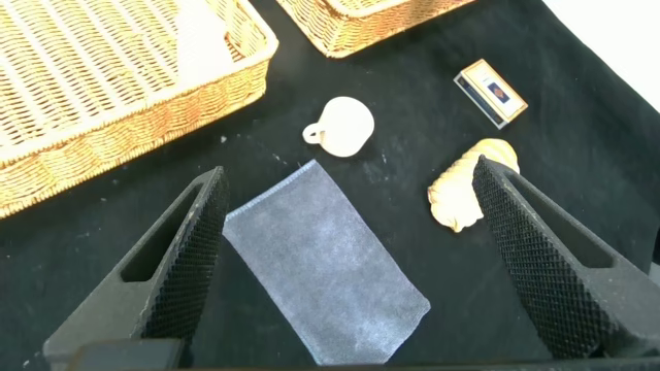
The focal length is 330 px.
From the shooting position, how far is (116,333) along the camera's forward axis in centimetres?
6.2

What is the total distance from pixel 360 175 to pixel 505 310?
0.204 m

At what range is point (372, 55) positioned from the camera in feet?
1.468

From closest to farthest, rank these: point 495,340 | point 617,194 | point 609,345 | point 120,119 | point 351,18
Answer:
1. point 609,345
2. point 120,119
3. point 495,340
4. point 351,18
5. point 617,194

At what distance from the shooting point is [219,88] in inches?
11.74

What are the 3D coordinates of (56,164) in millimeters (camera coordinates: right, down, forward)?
(-194, -14, 239)

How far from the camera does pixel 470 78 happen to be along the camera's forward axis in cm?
46.8

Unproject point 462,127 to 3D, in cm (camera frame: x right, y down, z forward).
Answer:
(18.4, -7.6, 44.1)

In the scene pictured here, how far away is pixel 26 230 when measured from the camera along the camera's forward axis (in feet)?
0.819

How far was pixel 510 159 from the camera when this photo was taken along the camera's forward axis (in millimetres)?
396

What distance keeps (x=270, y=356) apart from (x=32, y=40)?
1.137ft

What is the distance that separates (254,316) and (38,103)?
25.5 centimetres

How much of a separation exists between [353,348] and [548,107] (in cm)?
48.0

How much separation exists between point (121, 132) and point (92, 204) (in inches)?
2.62

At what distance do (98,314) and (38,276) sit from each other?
0.242 metres

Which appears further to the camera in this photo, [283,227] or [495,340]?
[495,340]

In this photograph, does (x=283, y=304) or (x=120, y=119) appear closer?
(x=120, y=119)

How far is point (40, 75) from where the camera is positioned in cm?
28.8

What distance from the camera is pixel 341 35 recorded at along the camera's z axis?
39.5 centimetres

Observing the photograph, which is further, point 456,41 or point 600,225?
point 456,41

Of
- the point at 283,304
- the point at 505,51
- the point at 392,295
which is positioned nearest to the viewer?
the point at 283,304

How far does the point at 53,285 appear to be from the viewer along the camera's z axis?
24.0 centimetres

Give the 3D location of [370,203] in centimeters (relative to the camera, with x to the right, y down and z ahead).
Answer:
(4.9, 2.0, 34.8)
